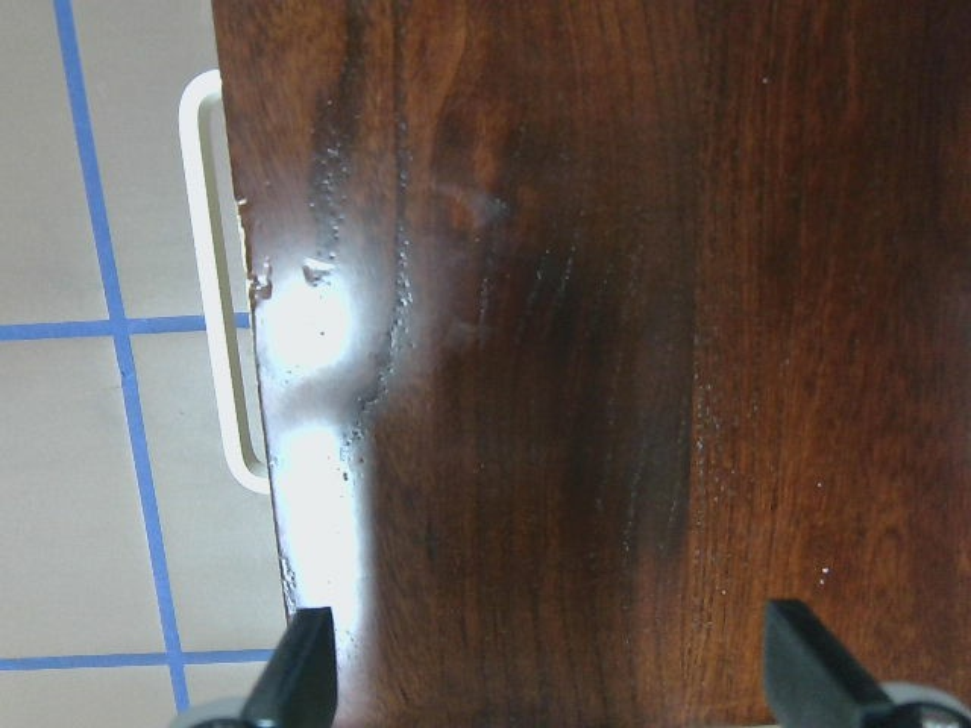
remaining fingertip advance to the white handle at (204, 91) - 11.8cm.
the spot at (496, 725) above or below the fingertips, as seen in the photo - Below.
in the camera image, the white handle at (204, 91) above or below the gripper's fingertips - Above.
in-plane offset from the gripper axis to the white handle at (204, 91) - 12.0cm left; 14.7cm up.
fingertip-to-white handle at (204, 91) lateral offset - 12.0cm left.
